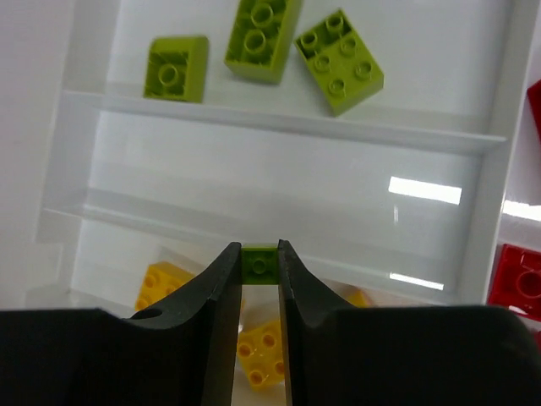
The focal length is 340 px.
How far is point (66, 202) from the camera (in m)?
0.236
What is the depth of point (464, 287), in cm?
16.9
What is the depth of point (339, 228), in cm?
19.9
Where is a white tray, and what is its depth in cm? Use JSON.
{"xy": [150, 178], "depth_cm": 23.5}
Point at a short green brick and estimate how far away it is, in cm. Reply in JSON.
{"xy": [347, 72], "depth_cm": 18.0}
